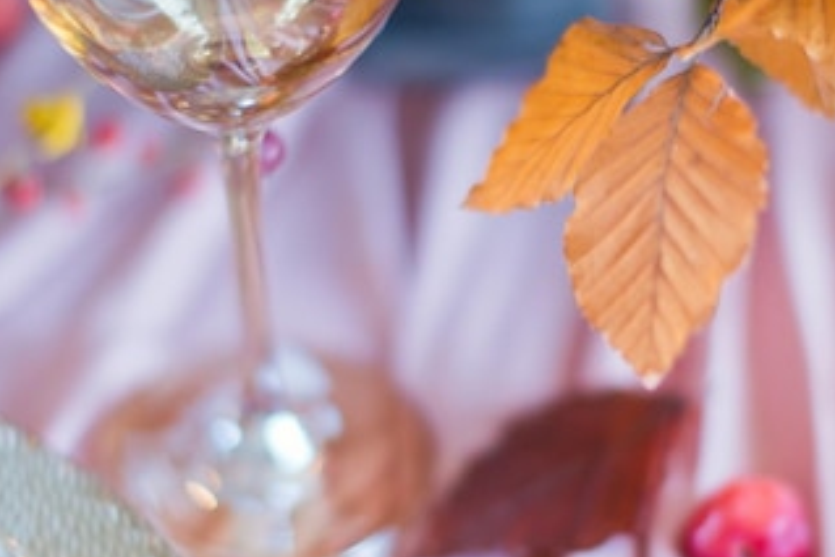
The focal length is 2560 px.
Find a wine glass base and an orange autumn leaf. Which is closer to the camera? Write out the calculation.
Wine glass base: at (270, 469), depth ≈ 64.7 cm
Orange autumn leaf: at (666, 215), depth ≈ 54.4 cm
Depths: 54.4 < 64.7
Answer: orange autumn leaf
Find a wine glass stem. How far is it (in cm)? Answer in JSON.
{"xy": [249, 270], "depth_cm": 61.4}
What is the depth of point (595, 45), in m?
0.538
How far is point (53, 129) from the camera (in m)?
0.715
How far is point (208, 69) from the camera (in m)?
0.533
